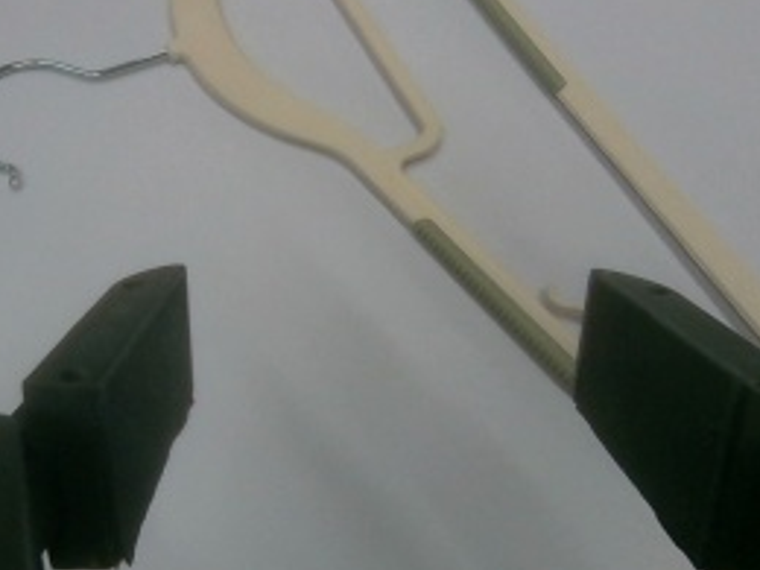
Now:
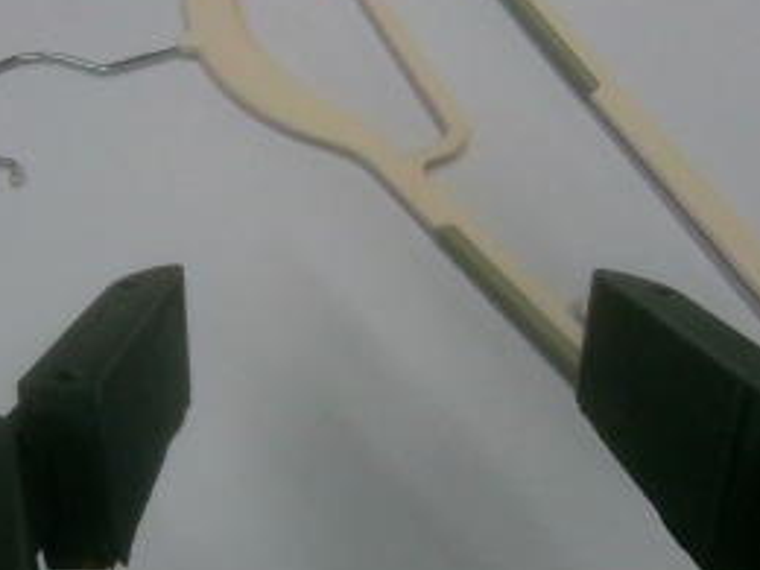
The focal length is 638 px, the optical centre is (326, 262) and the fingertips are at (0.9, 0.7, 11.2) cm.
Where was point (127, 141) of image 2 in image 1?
[120, 145]
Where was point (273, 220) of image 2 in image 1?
[262, 219]
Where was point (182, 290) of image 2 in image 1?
[185, 290]
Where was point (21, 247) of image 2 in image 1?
[23, 247]
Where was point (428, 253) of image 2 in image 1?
[411, 249]
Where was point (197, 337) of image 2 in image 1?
[196, 332]
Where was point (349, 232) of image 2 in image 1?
[333, 228]
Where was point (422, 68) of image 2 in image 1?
[398, 70]
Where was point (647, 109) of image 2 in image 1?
[612, 106]
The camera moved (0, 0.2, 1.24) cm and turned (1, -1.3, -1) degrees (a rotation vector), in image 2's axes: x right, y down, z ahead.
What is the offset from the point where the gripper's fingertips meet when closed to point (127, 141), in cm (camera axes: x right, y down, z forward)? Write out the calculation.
In image 1: (120, 145)
Lens distortion: small
Corrected for the turn = (120, 145) rotated by (-1, 1.3, 1) degrees = (138, 154)
Disparity in y = 154 - 141 = 13 px
Pixels from centre = 154 - 262 = -108 px
Depth = (focal length · move down - pixels from centre · move ahead) / disparity = (638 · 0.2 - (-108) · 1.24) / 13 = (127.6 - (-133.92)) / 13 = 261.52 / 13 = 20.1 cm
Right of the camera = (x - centre x) · depth / focal length = (127 - 326) · 20.1 / 638 = -6.3 cm
Down from the camera = (y - centre y) · depth / focal length = (141 - 262) · 20.1 / 638 = -3.8 cm
From the fingertips = (right, down, depth) - fingertips = (-6.3, -3.8, 20.1) - (0.9, 0.7, 11.2) = (-7.2, -4.5, 8.9) cm
Between the fingers? no
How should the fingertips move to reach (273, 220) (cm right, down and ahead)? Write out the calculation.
In image 1: (262, 219)
Lens distortion: small
Corrected for the turn = (262, 219) rotated by (-1, 1.3, 1) degrees = (277, 229)
Disparity in y = 229 - 220 = 9 px, too small to triangulate
Depth ≈ 19.5 cm
Right of the camera = (x - centre x) · depth / focal length = (273 - 326) · 19.5 / 638 = -1.6 cm
Down from the camera = (y - centre y) · depth / focal length = (220 - 262) · 19.5 / 638 = -1.3 cm
From the fingertips = (right, down, depth) - fingertips = (-1.6, -1.3, 19.5) - (0.9, 0.7, 11.2) = (-2.5, -2.0, 8.3) cm
Between the fingers? no
